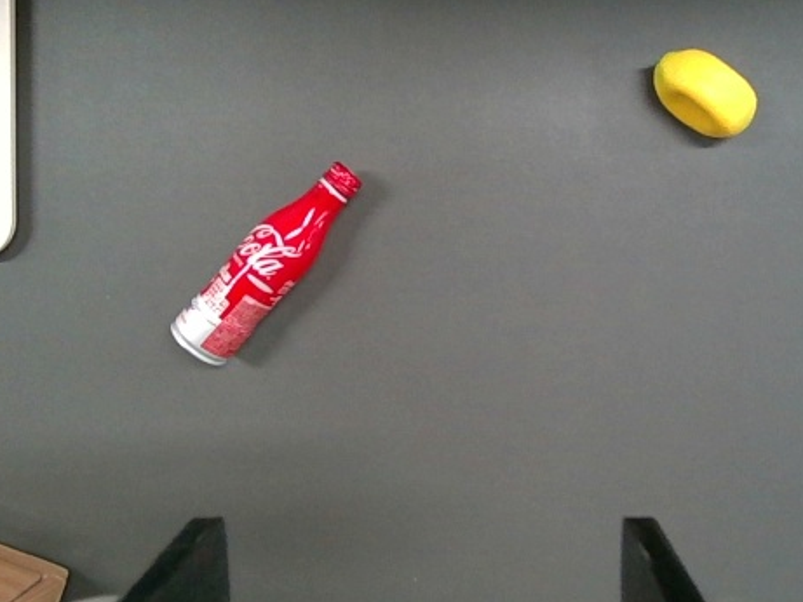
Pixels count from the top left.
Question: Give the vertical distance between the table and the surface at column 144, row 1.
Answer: ~0.0 centimeters.

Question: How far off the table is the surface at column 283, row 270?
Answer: ~4.7 centimeters.

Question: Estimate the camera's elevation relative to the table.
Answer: ~56.3 centimeters.

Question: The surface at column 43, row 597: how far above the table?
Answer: ~3.5 centimeters.

